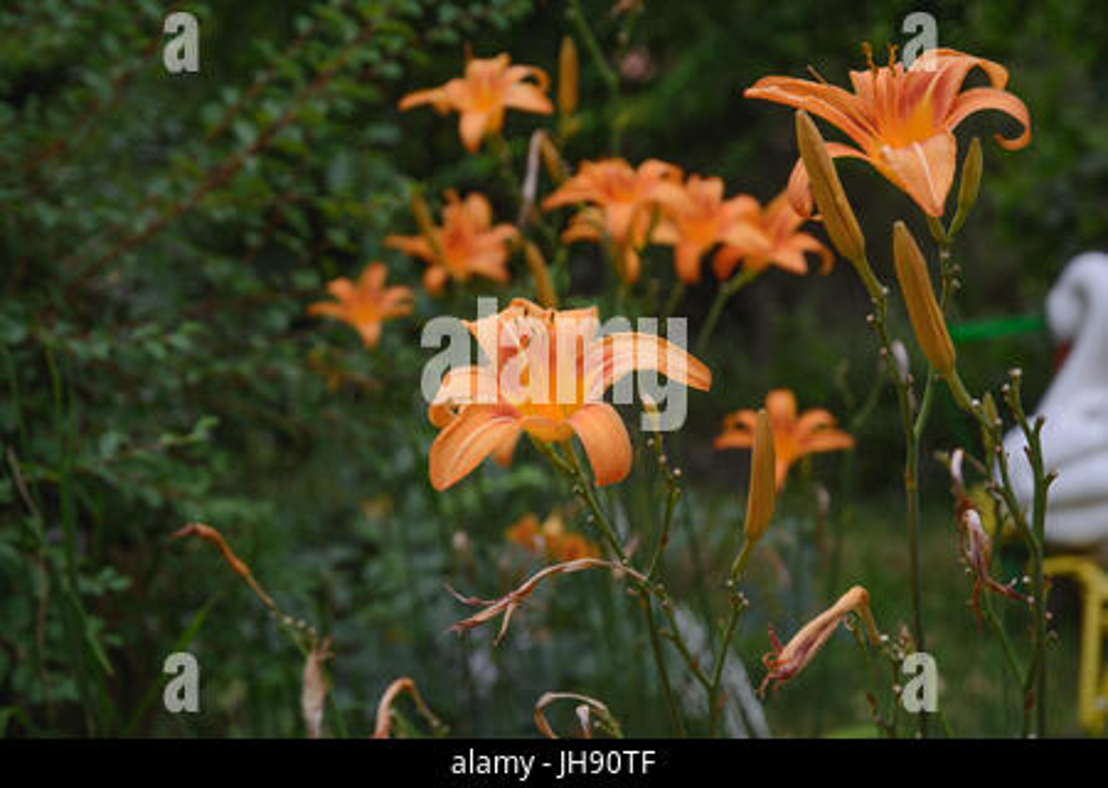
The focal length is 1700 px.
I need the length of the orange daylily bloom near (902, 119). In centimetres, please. ~11.8 cm
